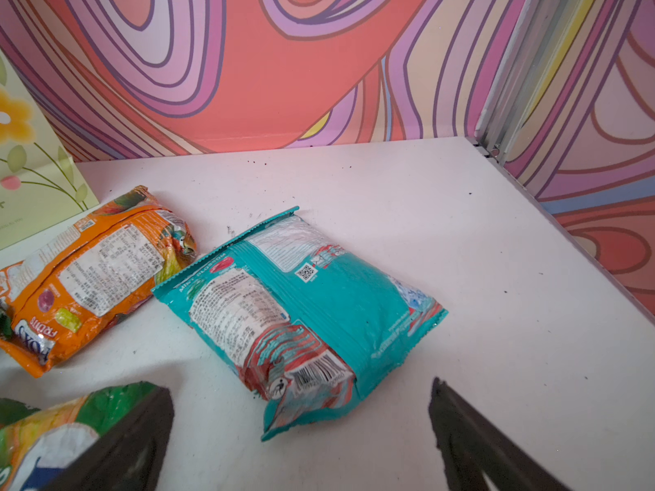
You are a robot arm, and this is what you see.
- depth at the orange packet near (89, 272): 0.178 metres
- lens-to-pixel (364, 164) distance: 0.350 metres
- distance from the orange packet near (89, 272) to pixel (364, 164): 0.296 metres
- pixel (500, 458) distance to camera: 0.068 metres
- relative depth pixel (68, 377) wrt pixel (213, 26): -0.148 metres
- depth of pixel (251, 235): 0.230 metres
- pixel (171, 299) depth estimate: 0.189 metres
